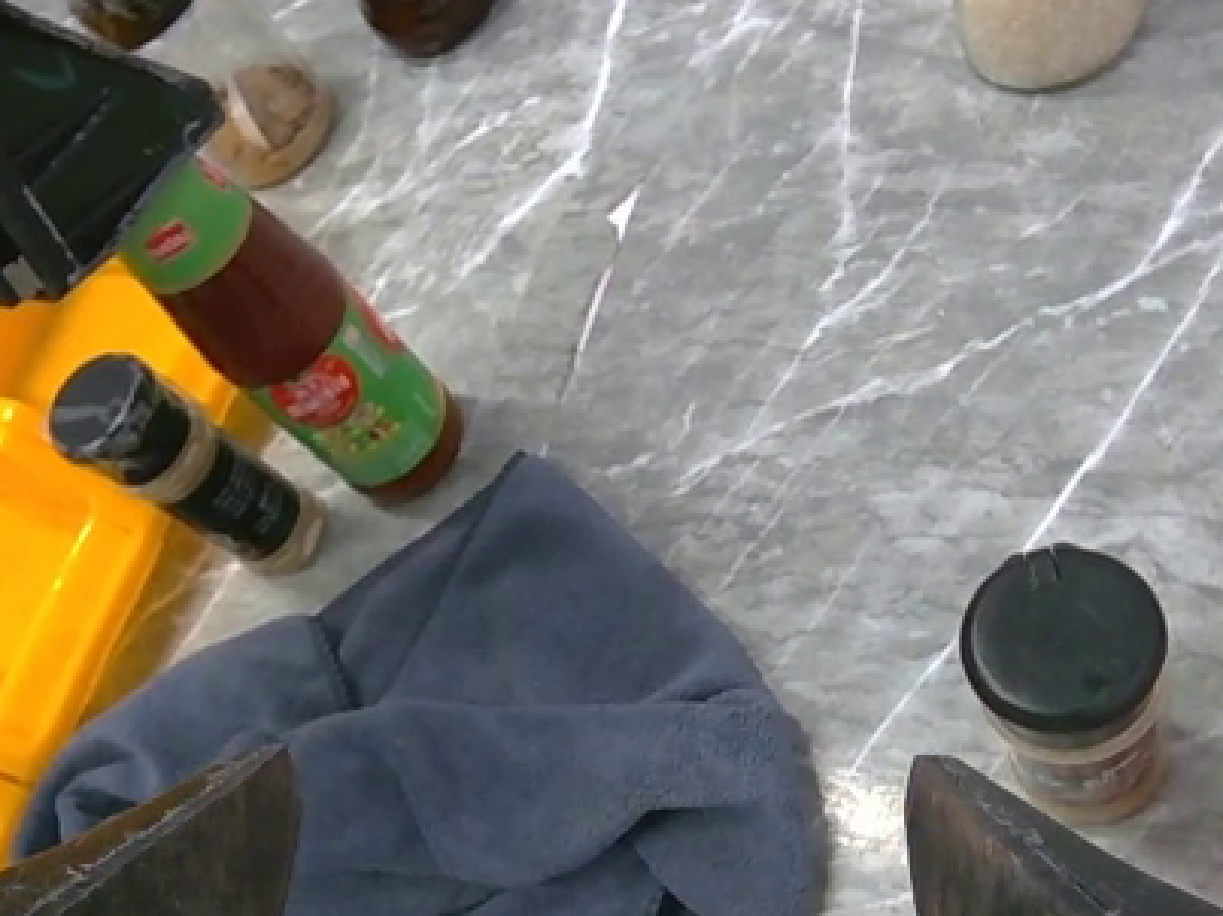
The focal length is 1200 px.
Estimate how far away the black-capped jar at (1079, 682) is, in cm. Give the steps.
Physical size ≈ 3.7 cm
Edge pixels: (972, 682), (1160, 682)
Apparent size = 1160 - 972 = 188 px
Depth = focal length × physical size / apparent size = 1200 × 3.7 / 188 = 23.6 cm
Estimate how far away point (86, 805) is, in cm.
44.4
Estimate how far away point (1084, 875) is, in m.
0.100
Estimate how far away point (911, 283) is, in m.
0.410
